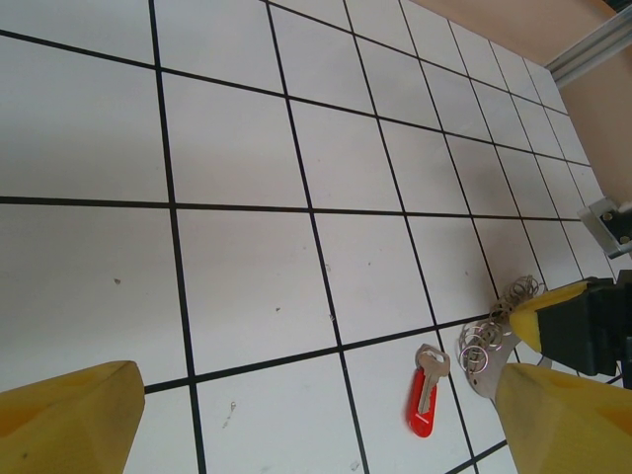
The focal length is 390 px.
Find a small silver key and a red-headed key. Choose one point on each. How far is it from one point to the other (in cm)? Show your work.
Small silver key: at (435, 369), depth ≈ 29.4 cm
Red-headed key: at (420, 414), depth ≈ 27.2 cm
Gap in the image plane ≈ 3.0 cm
Depth gap = 29.4 - 27.2 = 2.2 cm
Straight-line distance = sqrt(gap in the image plane^2 + depth gap^2) = sqrt(3.0^2 + 2.2^2) = 3.7 cm
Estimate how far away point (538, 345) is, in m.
0.312
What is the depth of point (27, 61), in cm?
21.6
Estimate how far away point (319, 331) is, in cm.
25.8
